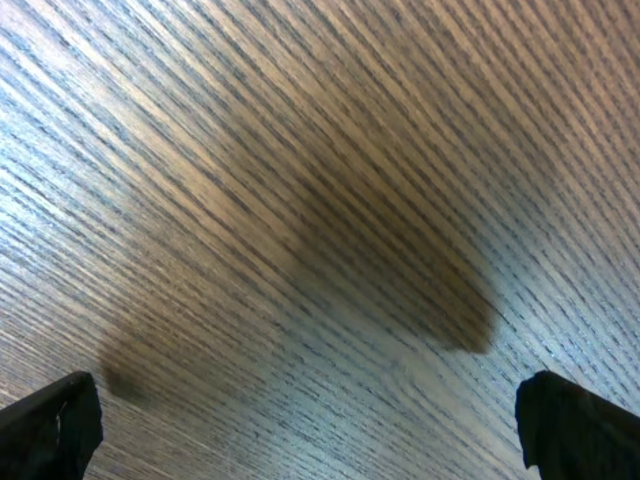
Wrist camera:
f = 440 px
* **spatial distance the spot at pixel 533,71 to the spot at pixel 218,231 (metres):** 0.07
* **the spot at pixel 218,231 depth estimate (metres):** 0.09
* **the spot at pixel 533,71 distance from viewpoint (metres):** 0.08
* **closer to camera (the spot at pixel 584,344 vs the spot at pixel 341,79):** spot at pixel 341,79
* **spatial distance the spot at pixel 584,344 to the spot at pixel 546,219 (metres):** 0.04
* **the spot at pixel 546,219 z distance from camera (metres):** 0.09
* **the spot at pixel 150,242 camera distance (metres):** 0.09
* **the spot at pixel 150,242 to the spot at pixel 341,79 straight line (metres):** 0.05
